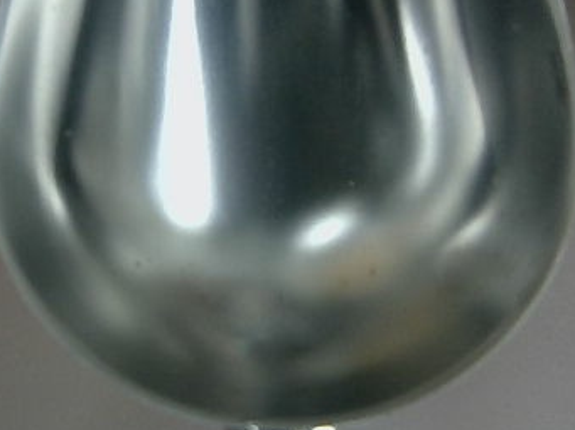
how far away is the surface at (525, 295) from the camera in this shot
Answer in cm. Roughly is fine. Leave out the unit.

14

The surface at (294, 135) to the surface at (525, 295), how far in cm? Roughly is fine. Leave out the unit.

5

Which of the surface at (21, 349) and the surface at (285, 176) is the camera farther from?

surface at (21, 349)

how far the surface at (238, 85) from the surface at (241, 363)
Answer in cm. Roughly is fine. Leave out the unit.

5

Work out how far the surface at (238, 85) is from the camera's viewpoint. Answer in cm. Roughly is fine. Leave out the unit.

13

